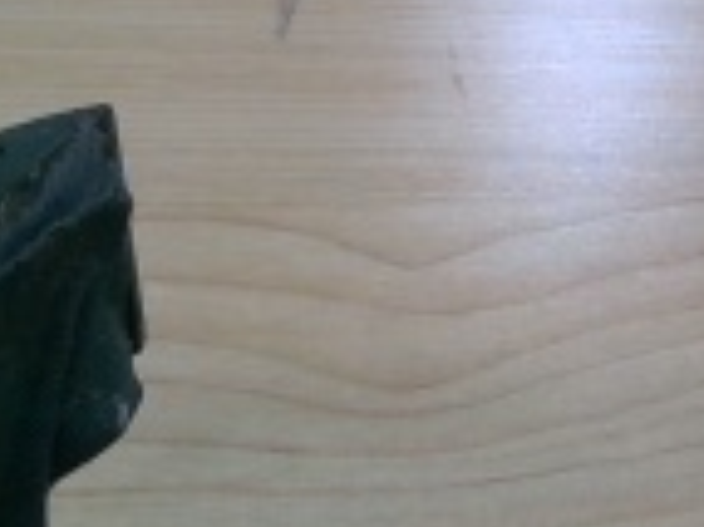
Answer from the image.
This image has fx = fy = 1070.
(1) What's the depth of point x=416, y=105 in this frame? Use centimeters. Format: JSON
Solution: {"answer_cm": 21.1}
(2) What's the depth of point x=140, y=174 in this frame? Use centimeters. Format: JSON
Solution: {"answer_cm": 19.5}
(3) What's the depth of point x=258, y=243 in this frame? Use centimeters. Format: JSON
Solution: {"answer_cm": 18.4}
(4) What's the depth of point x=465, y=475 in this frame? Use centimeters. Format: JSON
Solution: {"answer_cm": 15.2}
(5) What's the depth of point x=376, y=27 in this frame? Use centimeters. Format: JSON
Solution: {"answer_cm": 23.0}
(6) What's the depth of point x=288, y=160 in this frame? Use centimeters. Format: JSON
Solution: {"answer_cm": 19.8}
